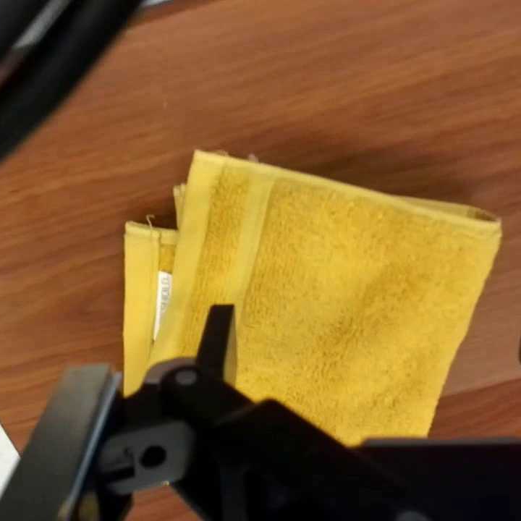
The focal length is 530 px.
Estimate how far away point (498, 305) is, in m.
0.291
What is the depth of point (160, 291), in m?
0.266
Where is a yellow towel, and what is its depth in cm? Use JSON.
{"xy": [349, 266], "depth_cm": 25.0}
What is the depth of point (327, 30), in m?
0.237
